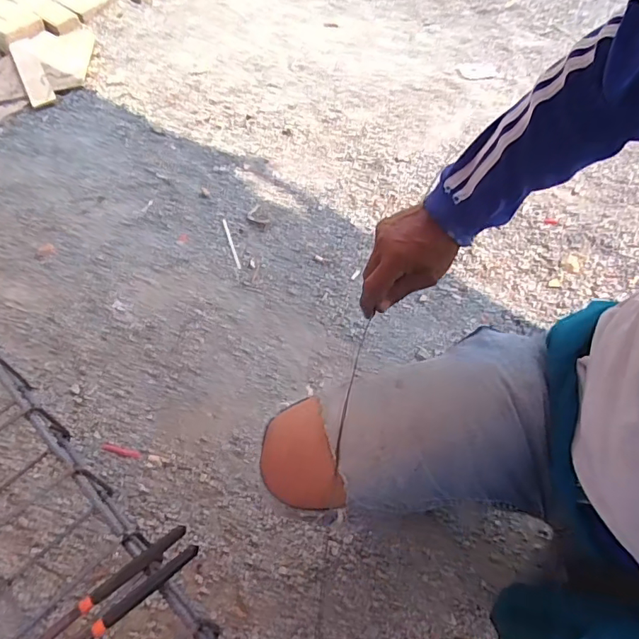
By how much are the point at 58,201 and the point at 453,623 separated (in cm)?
133.9

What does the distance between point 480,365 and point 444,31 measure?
166.3 centimetres

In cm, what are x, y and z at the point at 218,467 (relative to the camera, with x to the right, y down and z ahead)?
(-18.1, 26.3, 87.6)

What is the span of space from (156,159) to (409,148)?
72.3cm

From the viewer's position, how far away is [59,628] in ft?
1.701

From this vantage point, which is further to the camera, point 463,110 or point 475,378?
point 463,110

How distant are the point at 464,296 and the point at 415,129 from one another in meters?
0.632

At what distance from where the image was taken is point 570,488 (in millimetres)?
468

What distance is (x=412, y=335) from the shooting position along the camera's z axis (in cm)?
100.7

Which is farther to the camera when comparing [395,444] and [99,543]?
[99,543]

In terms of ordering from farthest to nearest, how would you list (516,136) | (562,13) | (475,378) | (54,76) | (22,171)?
(562,13) → (54,76) → (22,171) → (475,378) → (516,136)

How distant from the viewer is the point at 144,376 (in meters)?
1.006

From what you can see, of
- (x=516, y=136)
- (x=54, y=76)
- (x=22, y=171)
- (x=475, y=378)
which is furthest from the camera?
(x=54, y=76)

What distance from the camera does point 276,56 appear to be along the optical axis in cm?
167.7

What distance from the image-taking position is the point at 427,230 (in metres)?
0.485

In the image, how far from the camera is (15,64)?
5.518 feet

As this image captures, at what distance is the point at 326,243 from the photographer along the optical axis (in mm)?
1170

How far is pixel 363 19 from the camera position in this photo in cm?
183.1

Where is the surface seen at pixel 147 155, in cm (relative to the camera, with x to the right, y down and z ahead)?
(-50.2, -47.9, 141.4)

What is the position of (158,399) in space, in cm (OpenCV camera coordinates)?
(-31.9, 15.8, 97.1)

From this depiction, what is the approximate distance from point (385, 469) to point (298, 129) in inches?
48.01

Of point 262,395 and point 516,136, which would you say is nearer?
point 516,136

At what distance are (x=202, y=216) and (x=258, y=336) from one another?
0.412 metres
